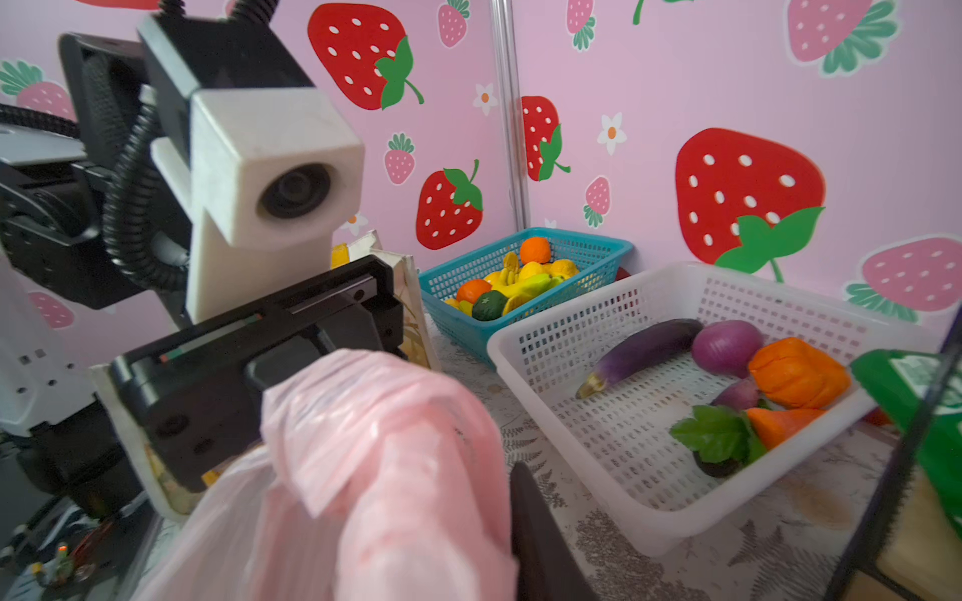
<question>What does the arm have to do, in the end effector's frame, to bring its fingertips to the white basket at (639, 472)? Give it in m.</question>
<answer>right: 0.168, down: 0.217, forward: 0.163</answer>
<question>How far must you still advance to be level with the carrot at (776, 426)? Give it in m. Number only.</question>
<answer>0.142</answer>
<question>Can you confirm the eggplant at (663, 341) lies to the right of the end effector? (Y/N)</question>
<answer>Y</answer>
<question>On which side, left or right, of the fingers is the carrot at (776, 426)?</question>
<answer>right</answer>
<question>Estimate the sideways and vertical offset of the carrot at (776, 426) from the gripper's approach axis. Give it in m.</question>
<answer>right: 0.259, down: 0.137</answer>
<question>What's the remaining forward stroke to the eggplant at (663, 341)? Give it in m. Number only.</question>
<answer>0.311</answer>
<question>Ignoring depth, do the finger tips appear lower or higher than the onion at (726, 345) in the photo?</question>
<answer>lower</answer>
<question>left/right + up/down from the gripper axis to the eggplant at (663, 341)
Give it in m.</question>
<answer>right: 0.256, down: 0.171</answer>
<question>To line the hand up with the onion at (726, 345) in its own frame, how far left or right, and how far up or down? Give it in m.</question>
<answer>right: 0.301, down: 0.143</answer>
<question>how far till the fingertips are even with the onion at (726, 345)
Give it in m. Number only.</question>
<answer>0.263</answer>
